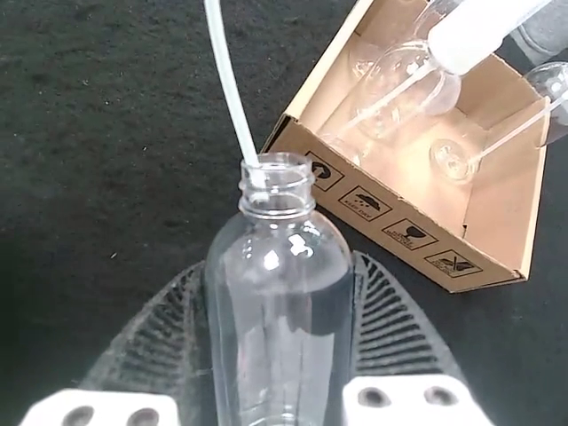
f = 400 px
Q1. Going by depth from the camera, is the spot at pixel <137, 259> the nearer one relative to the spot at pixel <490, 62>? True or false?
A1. True.

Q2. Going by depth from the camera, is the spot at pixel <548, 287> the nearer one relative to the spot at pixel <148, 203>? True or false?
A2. False.

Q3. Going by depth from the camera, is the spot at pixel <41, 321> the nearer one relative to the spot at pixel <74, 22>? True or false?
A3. True.

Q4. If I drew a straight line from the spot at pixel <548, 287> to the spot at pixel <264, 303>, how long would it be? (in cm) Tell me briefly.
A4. roughly 27.7 cm

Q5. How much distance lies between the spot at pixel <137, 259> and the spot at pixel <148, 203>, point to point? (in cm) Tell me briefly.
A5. roughly 3.0 cm

